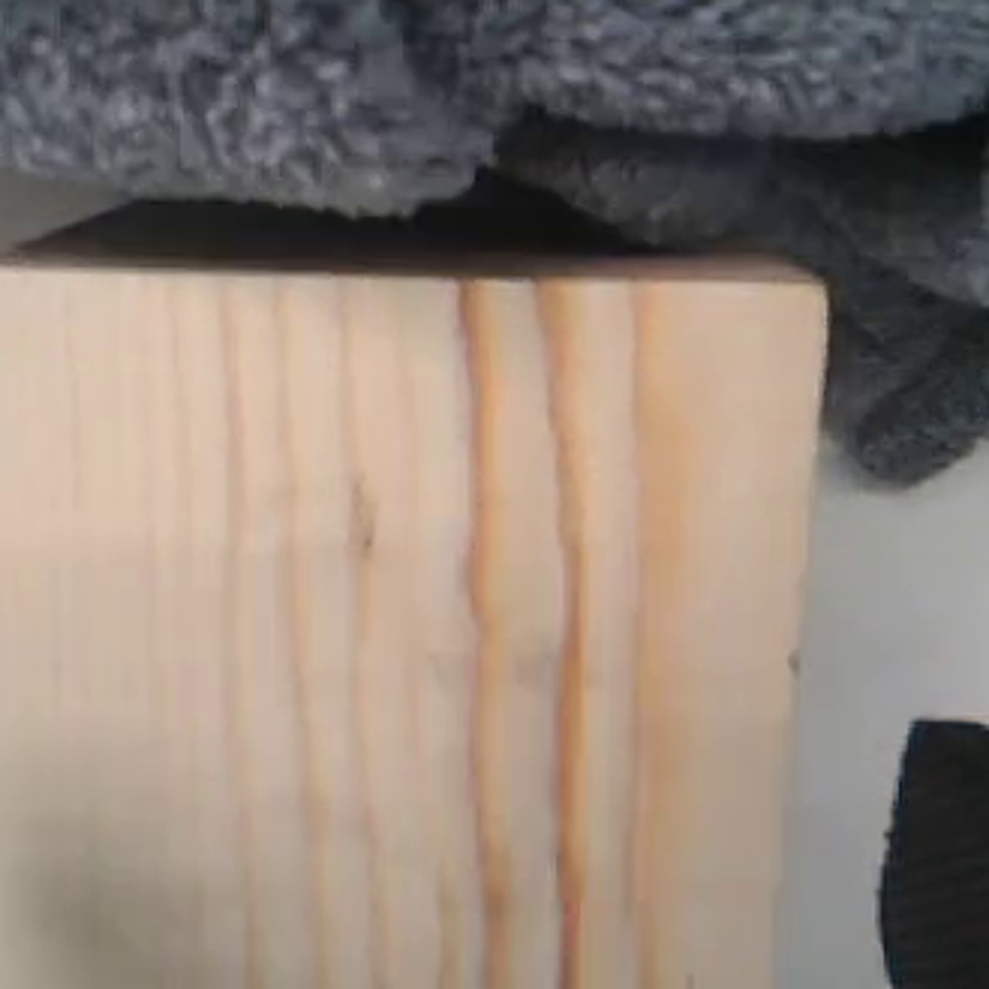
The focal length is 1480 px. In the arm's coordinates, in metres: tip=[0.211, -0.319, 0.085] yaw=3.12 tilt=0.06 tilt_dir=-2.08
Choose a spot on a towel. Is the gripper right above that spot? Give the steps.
Towel: pixel (380, 25)
Going straight down, the gripper lands at: (384, 762)
Error right in the picture ≈ -0.001 m
Error up in the picture ≈ 0.066 m
Picture right, in the arm's axes = (cos(yaw), sin(yaw)) = (cos(3.12), sin(3.12)) = (-1.000, 0.022)
Picture up, in the arm's axes = (-sin(yaw), cos(yaw)) = (-0.022, -1.000)
Move = error right * picture right + error up * picture up = -0.001 * (-1.000, 0.022) + 0.066 * (-0.022, -1.000) = (0.000, -0.066) m
Target = tip + move = (0.211, -0.319) + (0.000, -0.066) = (0.211, -0.385) m
Length of the move = sqrt(0.000^2 + (-0.066)^2) = 0.066 m
Lined up (within 0.02 m)? 0.066 >= 0.02, so no
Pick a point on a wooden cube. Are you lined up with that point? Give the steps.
Wooden cube: pixel (395, 671)
Going straight down, the gripper lands at: (384, 762)
Error right in the picture ≈ 0.001 m
Error up in the picture ≈ 0.009 m
Picture right, in the arm's axes = (cos(yaw), sin(yaw)) = (cos(3.12), sin(3.12)) = (-1.000, 0.022)
Picture up, in the arm's axes = (-sin(yaw), cos(yaw)) = (-0.022, -1.000)
Move = error right * picture right + error up * picture up = 0.001 * (-1.000, 0.022) + 0.009 * (-0.022, -1.000) = (-0.001, -0.009) m
Target = tip + move = (0.211, -0.319) + (-0.001, -0.009) = (0.210, -0.328) m
Length of the move = sqrt((-0.001)^2 + (-0.009)^2) = 0.009 m
Lined up (within 0.02 m)? 0.009 < 0.02, so yes
